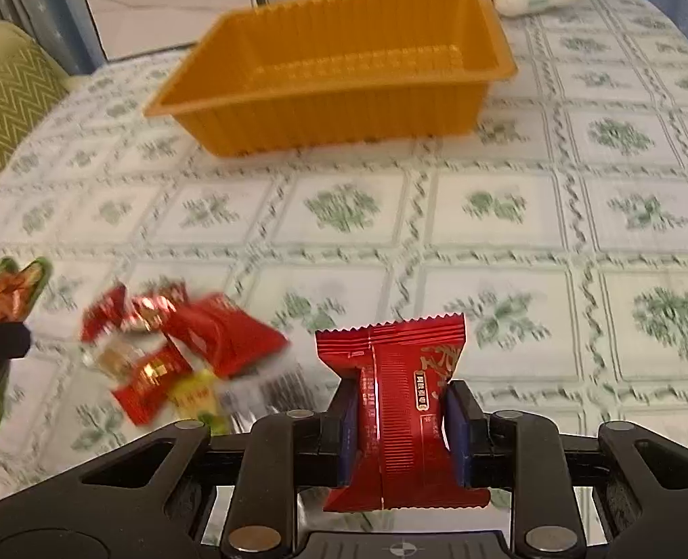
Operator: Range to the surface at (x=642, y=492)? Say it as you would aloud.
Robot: Six centimetres
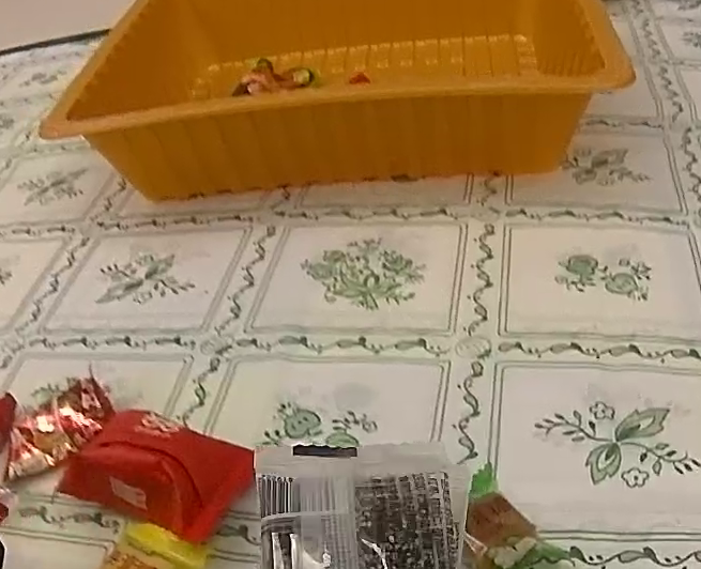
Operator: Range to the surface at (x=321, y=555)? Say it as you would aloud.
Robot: Fourteen centimetres
